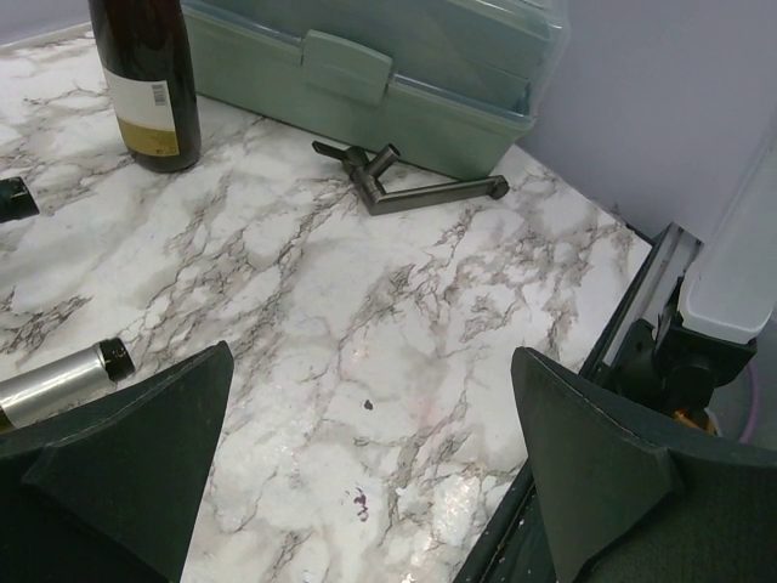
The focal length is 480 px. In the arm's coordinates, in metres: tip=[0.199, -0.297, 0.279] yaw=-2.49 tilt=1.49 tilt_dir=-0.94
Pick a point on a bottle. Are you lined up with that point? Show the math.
Bottle: at (141, 37)
Where the gripper would land if lowered straight down: (290, 518)
Offset right in the image ≈ -0.176 m
Offset up in the image ≈ 0.327 m
Image right, in the arm's axes = (cos(yaw), sin(yaw)) = (cos(-2.49), sin(-2.49)) = (-0.795, -0.606)
Image up, in the arm's axes = (-sin(yaw), cos(yaw)) = (0.606, -0.795)
Move = offset right × image right + offset up × image up = -0.176 × (-0.795, -0.606) + 0.327 × (0.606, -0.795) = (0.338, -0.153) m
Goal = tip + move = (0.199, -0.297) + (0.338, -0.153) = (0.537, -0.450) m
Distance to move = √(0.338² + (-0.153)²) = 0.371 m
Lined up (within 0.02 m)? 0.371 ≥ 0.02, so no
